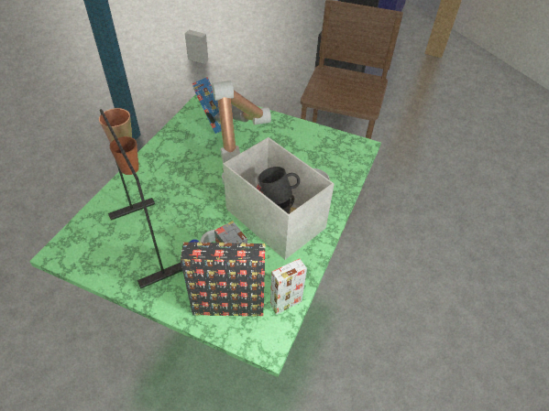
<question>Quick check: how far is the cup at pixel 116,119 from the box at pixel 287,286 (m)? Answer in JSON.</question>
<answer>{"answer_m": 0.69}</answer>
<question>Answer this for the image: the cup at pixel 116,119 closer to the camera than pixel 333,6? Answer in JSON.</question>
<answer>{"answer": true}</answer>
<question>Tell me the distance from the viewpoint to pixel 212,260. [m] Answer in JSON.</question>
<answer>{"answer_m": 1.11}</answer>
